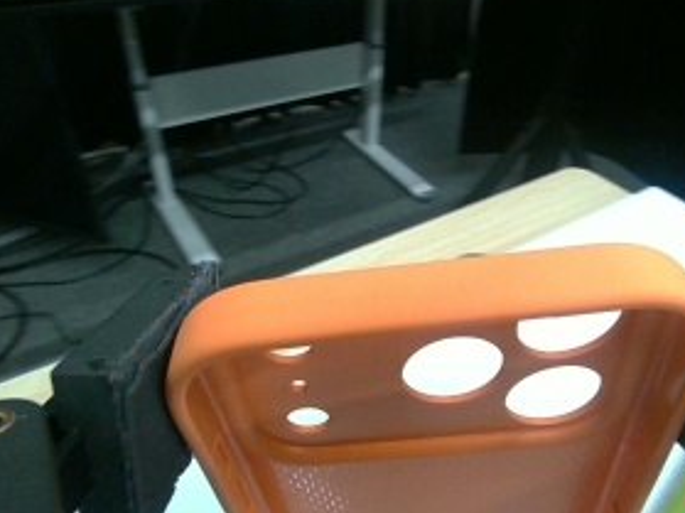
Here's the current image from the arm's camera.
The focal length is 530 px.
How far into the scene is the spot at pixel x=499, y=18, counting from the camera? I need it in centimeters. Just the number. 144.1
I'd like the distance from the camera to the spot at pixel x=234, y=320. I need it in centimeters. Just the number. 7.1
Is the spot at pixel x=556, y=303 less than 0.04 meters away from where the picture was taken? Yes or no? no
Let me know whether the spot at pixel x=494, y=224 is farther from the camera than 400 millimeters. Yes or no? yes
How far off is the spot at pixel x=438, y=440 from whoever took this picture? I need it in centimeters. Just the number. 9.0
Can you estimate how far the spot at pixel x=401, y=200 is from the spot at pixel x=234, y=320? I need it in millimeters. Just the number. 1715
